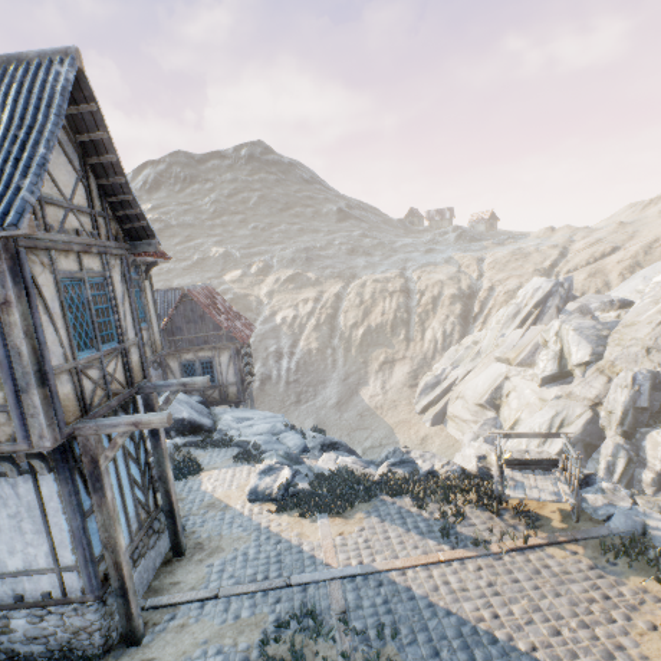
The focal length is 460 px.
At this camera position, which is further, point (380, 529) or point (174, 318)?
point (174, 318)

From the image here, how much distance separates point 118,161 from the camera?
914 centimetres

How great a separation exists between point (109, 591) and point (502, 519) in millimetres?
8347

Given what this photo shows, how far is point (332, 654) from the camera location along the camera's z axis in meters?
7.05

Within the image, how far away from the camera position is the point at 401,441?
38.2m

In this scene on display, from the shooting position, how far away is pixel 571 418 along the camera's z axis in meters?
29.0

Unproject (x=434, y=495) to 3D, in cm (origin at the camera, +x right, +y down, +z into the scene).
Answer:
(269, 430, 1164)

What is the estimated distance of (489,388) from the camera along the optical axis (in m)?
37.4

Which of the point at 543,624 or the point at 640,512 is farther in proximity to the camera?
the point at 640,512

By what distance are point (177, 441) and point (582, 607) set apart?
14489mm

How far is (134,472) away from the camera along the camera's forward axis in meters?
9.51

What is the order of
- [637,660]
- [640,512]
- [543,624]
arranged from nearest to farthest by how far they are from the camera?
[637,660], [543,624], [640,512]

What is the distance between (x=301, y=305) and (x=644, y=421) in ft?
145

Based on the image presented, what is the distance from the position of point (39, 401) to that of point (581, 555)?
33.1ft

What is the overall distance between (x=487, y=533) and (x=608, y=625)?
2.98m

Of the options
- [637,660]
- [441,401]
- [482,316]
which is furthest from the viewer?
[482,316]

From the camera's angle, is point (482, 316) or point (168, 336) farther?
point (482, 316)

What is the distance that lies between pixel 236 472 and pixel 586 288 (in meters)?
45.2

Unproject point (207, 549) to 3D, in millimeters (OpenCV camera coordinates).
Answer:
(-2897, 5175, 10386)

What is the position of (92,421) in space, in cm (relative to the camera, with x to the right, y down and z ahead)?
(-382, 149, 723)

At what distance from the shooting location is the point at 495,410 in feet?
116

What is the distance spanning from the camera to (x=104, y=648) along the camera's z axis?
7413mm

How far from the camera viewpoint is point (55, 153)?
8.00 m
